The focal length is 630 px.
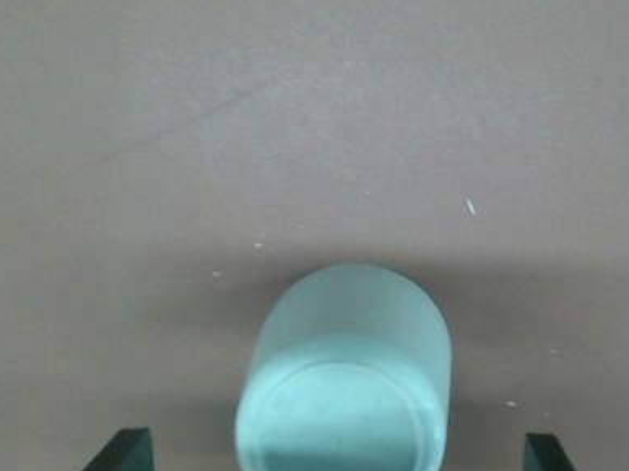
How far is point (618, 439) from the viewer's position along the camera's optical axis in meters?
0.24

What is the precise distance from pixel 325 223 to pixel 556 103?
101 mm

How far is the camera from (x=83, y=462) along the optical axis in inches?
10.39

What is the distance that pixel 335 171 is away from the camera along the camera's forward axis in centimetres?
24.5

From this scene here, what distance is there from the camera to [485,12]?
0.23m

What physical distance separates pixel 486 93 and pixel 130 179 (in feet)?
0.47

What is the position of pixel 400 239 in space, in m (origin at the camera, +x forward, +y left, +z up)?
(0.244, -0.034, -0.002)

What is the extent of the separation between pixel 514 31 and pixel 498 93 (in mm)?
25

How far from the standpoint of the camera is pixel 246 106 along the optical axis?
9.70 inches

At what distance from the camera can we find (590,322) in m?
0.24

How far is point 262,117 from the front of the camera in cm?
24.6

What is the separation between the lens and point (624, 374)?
23.8 cm

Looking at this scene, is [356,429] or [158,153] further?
[158,153]

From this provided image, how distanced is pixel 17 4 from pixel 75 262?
0.335 feet

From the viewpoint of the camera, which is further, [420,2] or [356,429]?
[420,2]

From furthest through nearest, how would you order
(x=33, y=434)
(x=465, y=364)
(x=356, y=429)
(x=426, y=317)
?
(x=33, y=434), (x=465, y=364), (x=426, y=317), (x=356, y=429)

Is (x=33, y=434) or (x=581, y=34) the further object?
(x=33, y=434)

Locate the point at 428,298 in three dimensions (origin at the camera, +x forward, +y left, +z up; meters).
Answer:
(0.241, -0.044, -0.024)

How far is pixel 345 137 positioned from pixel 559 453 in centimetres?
14.6

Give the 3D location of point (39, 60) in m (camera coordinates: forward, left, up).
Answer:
(0.253, 0.105, 0.068)

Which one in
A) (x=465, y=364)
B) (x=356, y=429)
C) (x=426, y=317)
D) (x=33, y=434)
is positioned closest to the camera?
(x=356, y=429)

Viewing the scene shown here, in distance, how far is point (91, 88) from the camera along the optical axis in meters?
0.25

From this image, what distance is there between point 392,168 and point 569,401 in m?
0.12
